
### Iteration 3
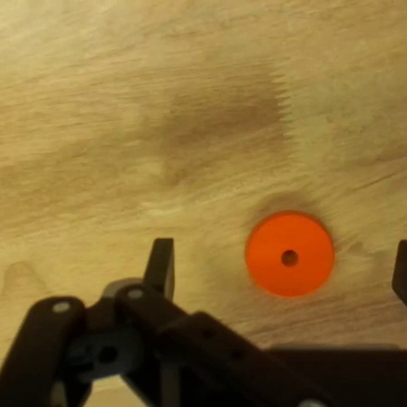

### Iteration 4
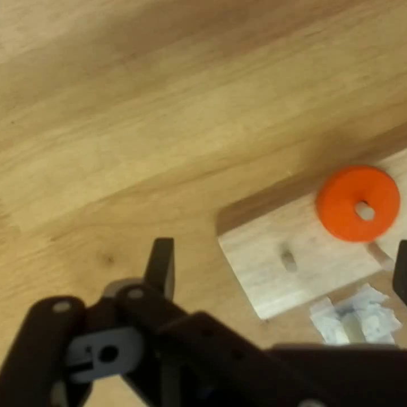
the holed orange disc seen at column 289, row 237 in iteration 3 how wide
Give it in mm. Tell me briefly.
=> It's about 37 mm across.
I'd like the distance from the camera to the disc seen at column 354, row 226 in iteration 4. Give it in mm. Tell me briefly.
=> The depth is 195 mm.
